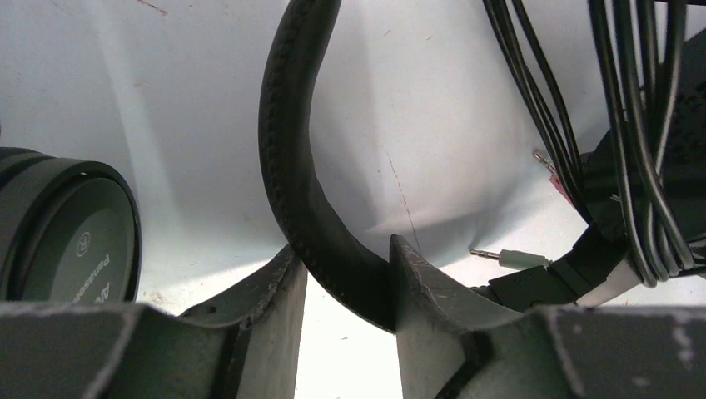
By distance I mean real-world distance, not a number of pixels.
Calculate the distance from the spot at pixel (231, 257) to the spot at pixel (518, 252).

Roughly 0.142 m.

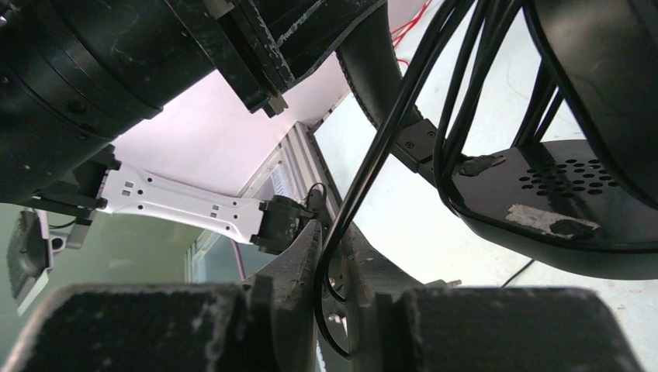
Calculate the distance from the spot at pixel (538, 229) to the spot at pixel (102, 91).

Roughly 0.159 m.

